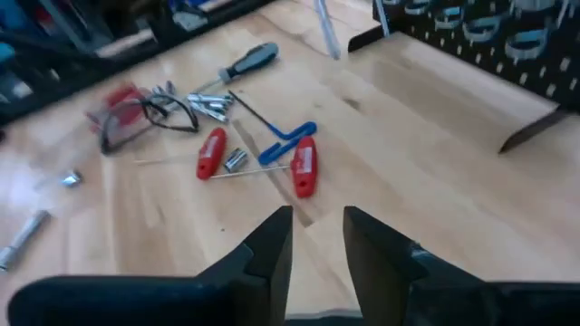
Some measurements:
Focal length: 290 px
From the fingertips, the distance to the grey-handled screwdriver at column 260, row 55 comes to 39 centimeters.
